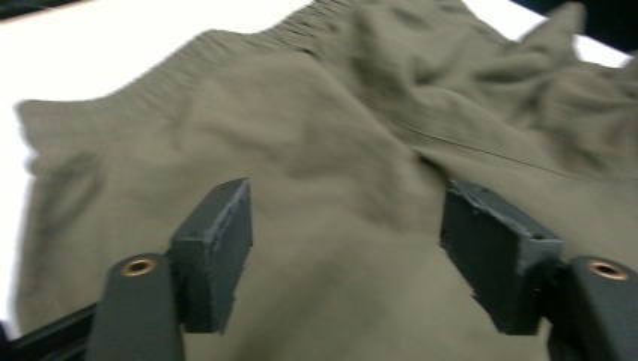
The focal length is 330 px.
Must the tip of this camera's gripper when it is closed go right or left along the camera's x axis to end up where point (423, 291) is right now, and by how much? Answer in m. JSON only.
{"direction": "right", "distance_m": 0.046}

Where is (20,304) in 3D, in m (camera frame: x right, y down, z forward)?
(-0.125, 0.052, 0.136)

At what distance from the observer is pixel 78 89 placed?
21.9 centimetres

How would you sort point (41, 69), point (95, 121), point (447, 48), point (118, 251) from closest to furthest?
point (118, 251)
point (95, 121)
point (41, 69)
point (447, 48)

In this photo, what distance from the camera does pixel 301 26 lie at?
0.26m

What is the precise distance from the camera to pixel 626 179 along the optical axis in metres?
0.22

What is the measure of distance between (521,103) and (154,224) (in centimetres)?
27.0

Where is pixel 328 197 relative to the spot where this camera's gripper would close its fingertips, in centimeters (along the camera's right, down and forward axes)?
(-0.4, 0.3, 8.4)

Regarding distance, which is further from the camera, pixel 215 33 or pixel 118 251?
pixel 215 33

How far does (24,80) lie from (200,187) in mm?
156

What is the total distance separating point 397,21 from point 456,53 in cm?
5.5

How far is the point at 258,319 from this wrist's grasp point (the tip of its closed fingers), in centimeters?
8.0

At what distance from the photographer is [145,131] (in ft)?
0.60

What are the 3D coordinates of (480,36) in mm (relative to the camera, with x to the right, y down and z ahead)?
(147, -131, 294)

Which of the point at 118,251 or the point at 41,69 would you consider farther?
the point at 41,69

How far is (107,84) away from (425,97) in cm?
22.1

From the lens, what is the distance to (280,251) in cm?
17.4

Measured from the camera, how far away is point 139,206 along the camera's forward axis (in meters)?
0.17

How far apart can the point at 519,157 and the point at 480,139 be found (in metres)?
0.03

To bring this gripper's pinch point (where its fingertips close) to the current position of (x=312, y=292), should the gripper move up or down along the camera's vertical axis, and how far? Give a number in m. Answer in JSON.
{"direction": "down", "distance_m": 0.049}

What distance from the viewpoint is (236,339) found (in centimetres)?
14.7

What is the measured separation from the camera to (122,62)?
0.24 meters

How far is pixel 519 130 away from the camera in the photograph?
0.24 m

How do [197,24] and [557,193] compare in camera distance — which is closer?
[557,193]

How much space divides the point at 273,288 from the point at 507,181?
158mm

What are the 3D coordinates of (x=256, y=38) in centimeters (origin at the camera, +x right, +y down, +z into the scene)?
(-4.7, -10.8, 24.6)

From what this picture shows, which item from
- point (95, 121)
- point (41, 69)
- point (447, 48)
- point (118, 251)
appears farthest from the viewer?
point (447, 48)
